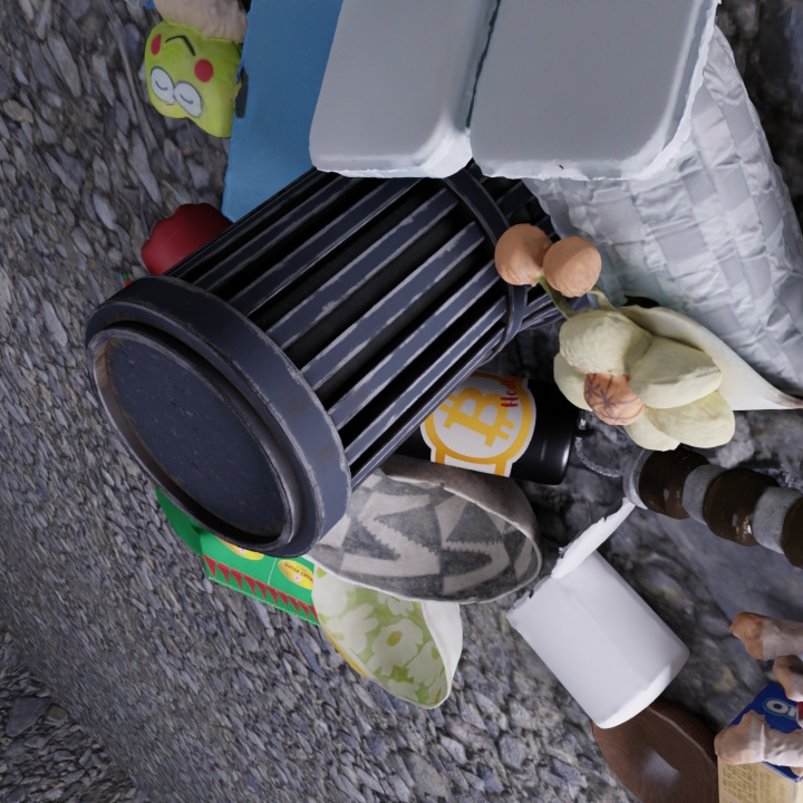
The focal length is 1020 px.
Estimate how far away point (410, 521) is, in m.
0.665
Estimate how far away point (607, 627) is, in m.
0.587
